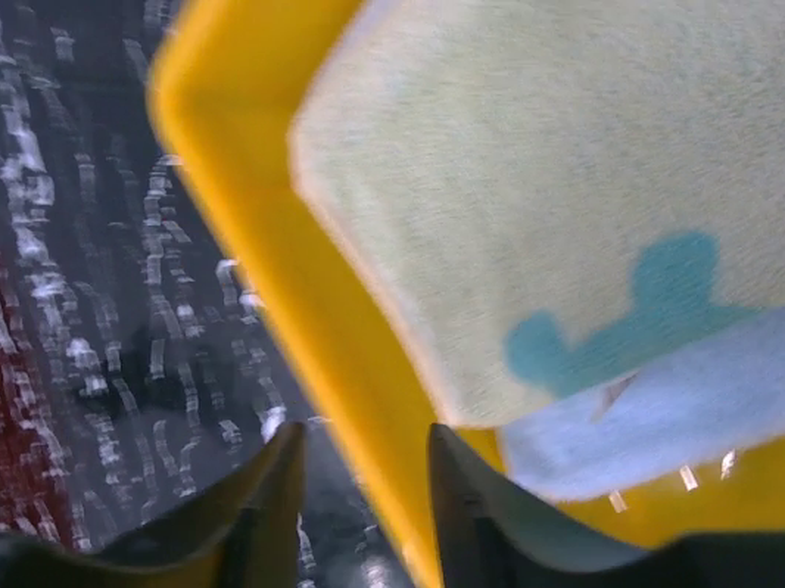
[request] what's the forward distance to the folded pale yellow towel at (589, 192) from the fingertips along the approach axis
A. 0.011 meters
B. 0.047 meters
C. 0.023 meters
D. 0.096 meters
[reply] B. 0.047 meters
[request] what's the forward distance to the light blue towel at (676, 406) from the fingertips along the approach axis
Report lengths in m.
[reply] 0.014 meters
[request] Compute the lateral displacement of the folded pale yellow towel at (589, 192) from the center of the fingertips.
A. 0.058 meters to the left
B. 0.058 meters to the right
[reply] B. 0.058 meters to the right
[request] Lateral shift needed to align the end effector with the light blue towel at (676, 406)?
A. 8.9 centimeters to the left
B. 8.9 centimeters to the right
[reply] B. 8.9 centimeters to the right
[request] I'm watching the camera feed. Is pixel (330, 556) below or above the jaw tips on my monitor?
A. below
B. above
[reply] A. below
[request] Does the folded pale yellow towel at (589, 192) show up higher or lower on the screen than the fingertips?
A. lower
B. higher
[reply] B. higher
